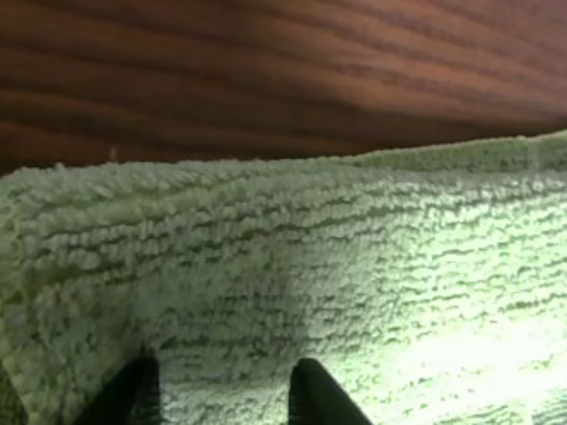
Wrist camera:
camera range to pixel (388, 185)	11 centimeters.
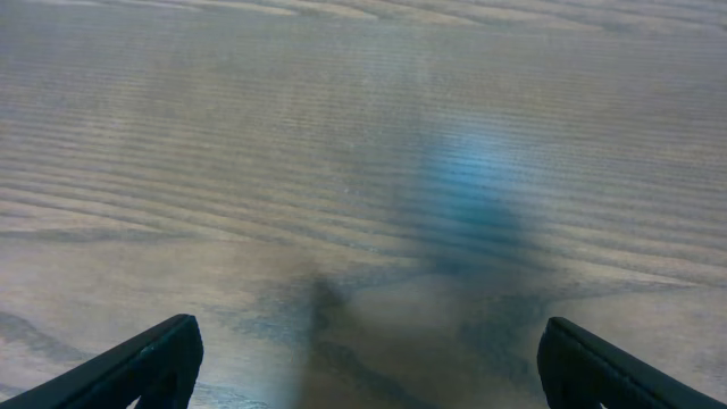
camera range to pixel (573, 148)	21 centimeters.
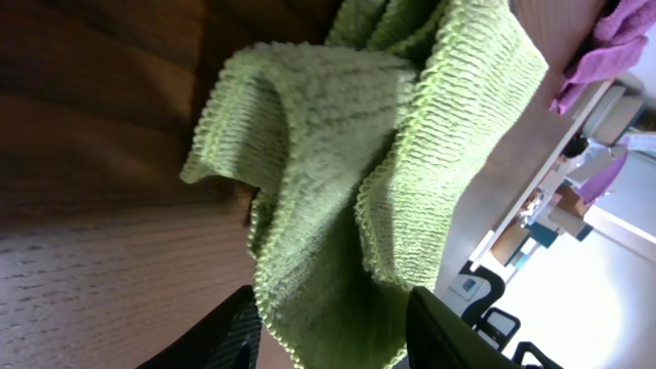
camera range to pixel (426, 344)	8 centimeters.
